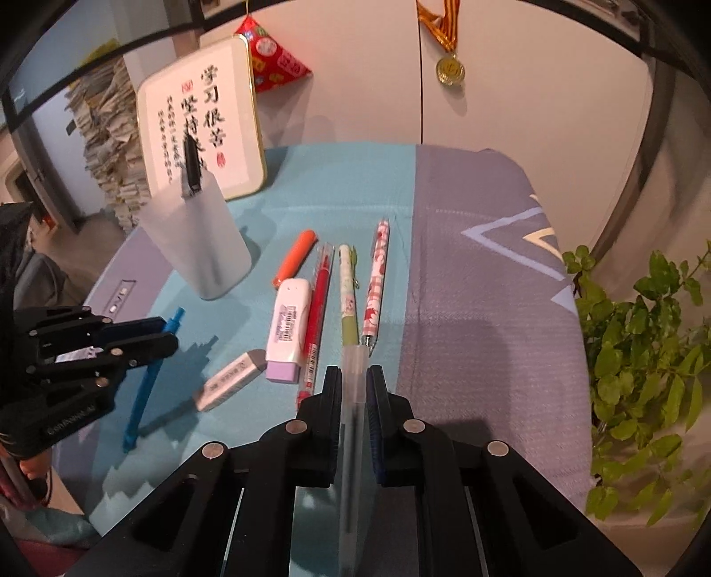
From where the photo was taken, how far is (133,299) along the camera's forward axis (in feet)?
0.79

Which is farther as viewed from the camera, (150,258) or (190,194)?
(150,258)

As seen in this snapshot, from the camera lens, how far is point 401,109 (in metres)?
0.47

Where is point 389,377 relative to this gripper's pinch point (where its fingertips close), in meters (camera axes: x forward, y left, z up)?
(0.041, -0.022, -0.011)

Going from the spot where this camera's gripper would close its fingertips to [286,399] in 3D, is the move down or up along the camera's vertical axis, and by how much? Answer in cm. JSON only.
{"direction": "down", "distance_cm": 2.7}

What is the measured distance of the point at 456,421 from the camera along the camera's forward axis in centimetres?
14.8

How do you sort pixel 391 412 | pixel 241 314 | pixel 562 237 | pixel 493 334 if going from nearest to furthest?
pixel 391 412, pixel 493 334, pixel 241 314, pixel 562 237

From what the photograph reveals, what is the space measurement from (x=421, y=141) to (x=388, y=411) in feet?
1.98

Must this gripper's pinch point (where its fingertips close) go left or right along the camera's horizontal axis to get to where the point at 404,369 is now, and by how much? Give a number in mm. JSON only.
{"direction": "right", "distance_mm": 32}

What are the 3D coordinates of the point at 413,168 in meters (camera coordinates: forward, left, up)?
(0.317, -0.076, 0.173)

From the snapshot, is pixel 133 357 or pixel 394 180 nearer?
pixel 133 357

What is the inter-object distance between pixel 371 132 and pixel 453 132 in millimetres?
182

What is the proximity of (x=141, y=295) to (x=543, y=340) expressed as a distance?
39.2 cm

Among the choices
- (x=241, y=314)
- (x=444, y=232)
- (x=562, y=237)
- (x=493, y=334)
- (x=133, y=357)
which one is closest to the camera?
(x=133, y=357)

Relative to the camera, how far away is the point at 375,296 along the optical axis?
20.0 centimetres

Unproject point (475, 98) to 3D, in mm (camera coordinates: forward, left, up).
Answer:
(393, -243, 408)

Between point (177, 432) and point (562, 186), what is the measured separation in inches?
31.15

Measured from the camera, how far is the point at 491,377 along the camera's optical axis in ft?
0.53

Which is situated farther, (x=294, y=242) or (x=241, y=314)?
(x=294, y=242)

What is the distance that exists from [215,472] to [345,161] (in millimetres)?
375

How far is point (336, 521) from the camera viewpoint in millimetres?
120

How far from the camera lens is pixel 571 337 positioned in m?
0.17

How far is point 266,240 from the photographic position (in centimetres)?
26.3

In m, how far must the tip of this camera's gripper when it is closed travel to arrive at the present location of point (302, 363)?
0.06

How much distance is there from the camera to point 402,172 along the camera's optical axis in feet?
1.02

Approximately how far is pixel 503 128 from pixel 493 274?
1.469 feet

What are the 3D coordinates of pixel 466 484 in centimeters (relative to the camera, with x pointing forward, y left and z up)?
(6.0, -3.2, -5.2)
